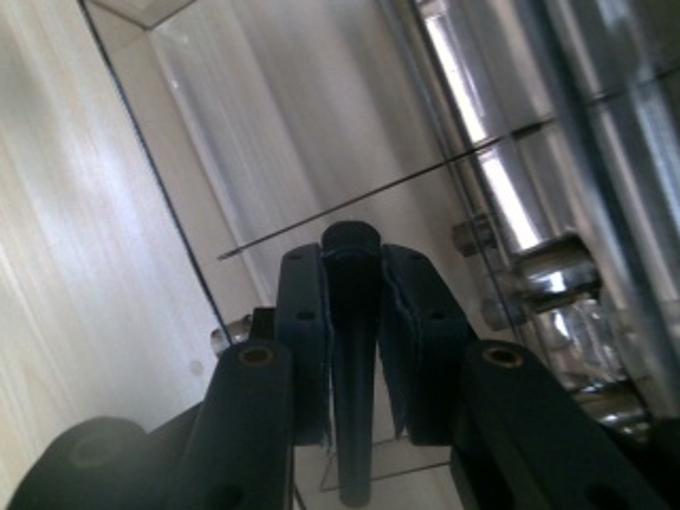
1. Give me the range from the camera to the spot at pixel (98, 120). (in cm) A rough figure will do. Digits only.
18
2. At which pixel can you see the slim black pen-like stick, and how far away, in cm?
(351, 404), 11 centimeters
